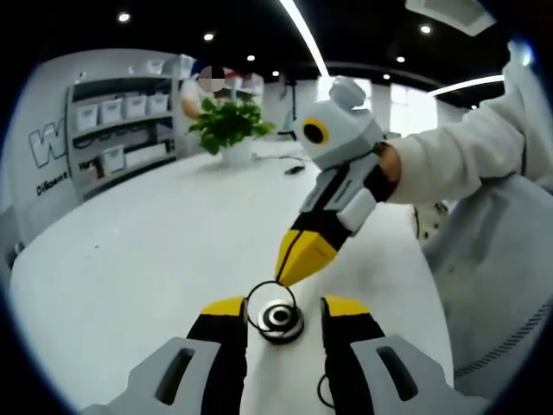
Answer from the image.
point (x=145, y=245) camera distance (centimeters): 26.0
point (x=148, y=341) camera distance (centimeters): 11.4
the table located at (x=129, y=259) camera distance (centimeters): 22.0
point (x=429, y=184) camera distance (centimeters): 16.3
the wheel located at (x=278, y=318) camera distance (centimeters): 14.3
point (x=398, y=211) camera distance (centimeters): 36.8
point (x=323, y=69) depth (from camera) (centimeters): 352.1
